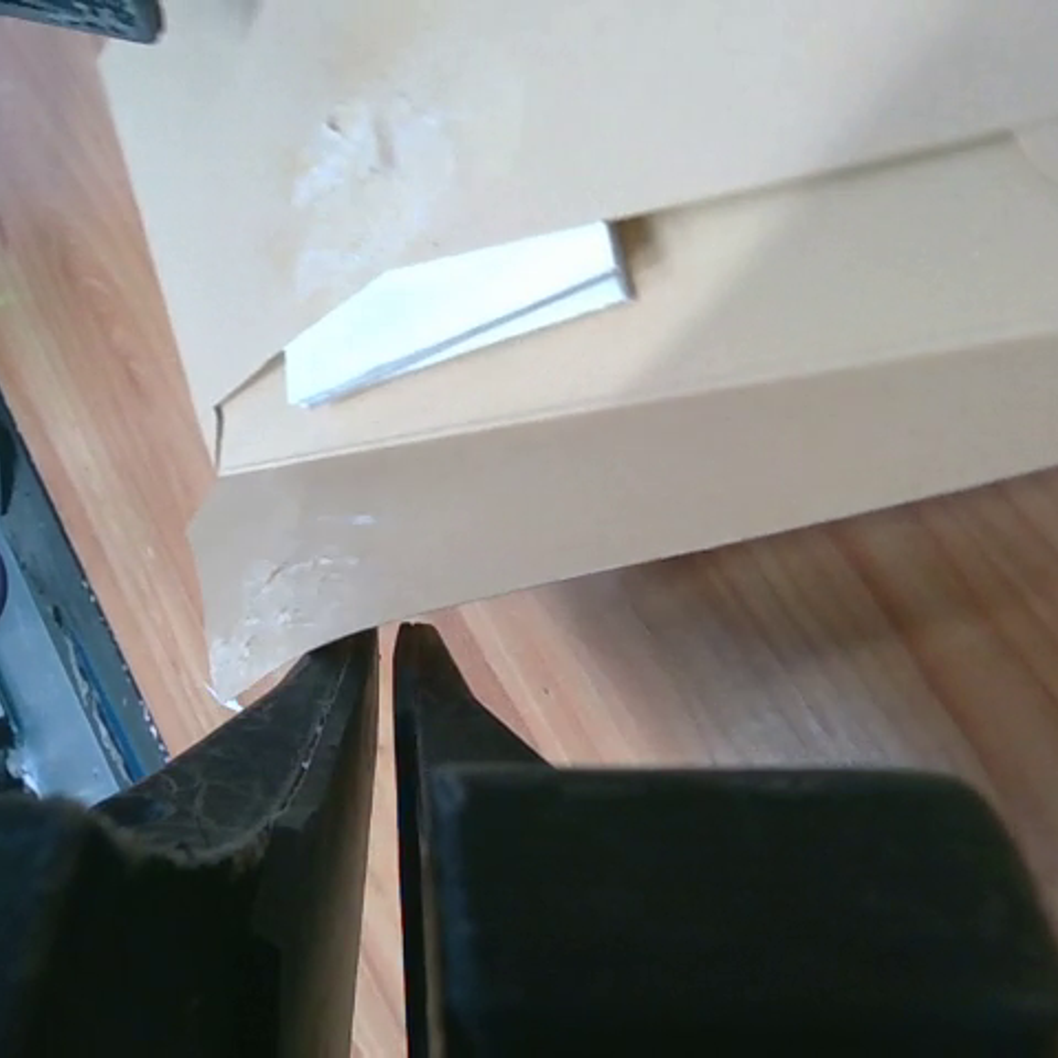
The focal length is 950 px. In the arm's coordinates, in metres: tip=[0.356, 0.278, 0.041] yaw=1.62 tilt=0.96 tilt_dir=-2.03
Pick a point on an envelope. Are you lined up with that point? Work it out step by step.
Envelope: pixel (922, 186)
Where the gripper would land if it went straight down: (517, 579)
Offset right in the image ≈ 0.058 m
Offset up in the image ≈ 0.071 m
Image right, in the arm's axes = (cos(yaw), sin(yaw)) = (cos(1.62), sin(1.62)) = (-0.049, 0.999)
Image up, in the arm's axes = (-sin(yaw), cos(yaw)) = (-0.999, -0.049)
Move = offset right * image right + offset up * image up = 0.058 * (-0.049, 0.999) + 0.071 * (-0.999, -0.049) = (-0.074, 0.054) m
New position = tip + move = (0.356, 0.278) + (-0.074, 0.054) = (0.282, 0.332) m
Distance to move = sqrt((-0.074)^2 + 0.054^2) = 0.092 m
Lined up (within 0.02 m)? 0.092 >= 0.02, so no
